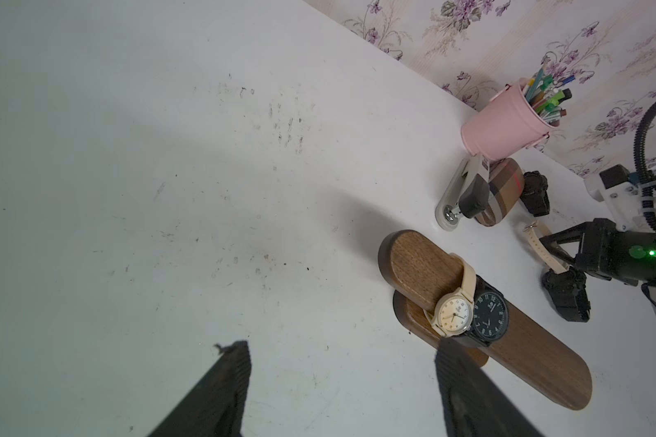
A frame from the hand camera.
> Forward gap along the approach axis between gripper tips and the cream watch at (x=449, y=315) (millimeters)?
Looks like 102 millimeters.
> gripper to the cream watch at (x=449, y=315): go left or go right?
From what I can see, right.
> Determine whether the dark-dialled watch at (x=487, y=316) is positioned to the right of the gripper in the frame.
yes
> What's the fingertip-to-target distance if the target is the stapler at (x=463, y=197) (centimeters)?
Looks like 31.6 centimeters.
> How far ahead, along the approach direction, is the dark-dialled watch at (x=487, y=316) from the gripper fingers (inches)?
Close to 4.3 inches.
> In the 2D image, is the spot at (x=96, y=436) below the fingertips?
Yes.
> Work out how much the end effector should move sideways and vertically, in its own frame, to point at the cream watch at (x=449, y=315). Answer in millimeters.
To line the gripper up with the cream watch at (x=449, y=315) in its own frame, it should move 87 millimeters right and 99 millimeters down.
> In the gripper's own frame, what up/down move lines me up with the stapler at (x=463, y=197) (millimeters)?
The gripper's vertical error to the stapler at (x=463, y=197), expressed in its own frame, is 77 millimeters down.
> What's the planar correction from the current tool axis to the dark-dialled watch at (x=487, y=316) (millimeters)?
The gripper should go 124 millimeters right and 108 millimeters down.
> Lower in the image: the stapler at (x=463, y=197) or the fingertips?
In the image, the fingertips appear lower than the stapler at (x=463, y=197).
